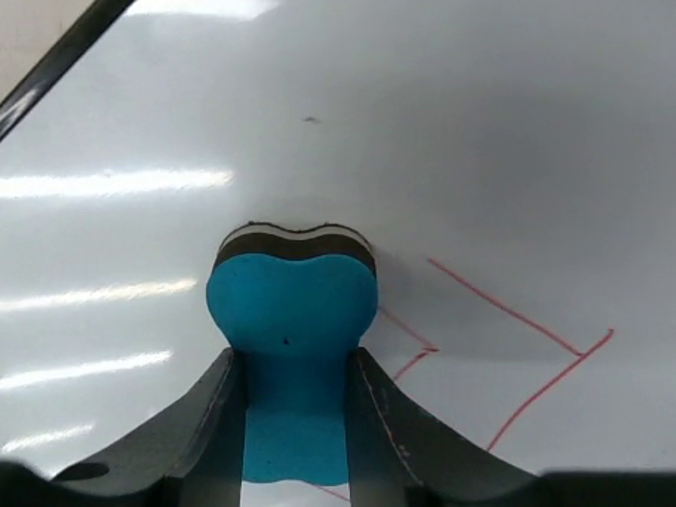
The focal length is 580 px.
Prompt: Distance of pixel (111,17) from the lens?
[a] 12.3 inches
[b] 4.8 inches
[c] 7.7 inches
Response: b

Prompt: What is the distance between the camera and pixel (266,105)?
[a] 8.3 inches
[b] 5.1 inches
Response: b

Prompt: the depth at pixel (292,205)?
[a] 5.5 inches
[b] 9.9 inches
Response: a

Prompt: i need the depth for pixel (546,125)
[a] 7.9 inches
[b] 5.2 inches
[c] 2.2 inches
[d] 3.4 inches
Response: b

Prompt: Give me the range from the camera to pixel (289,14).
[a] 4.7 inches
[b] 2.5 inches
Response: a

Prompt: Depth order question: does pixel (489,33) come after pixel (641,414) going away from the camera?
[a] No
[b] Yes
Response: a

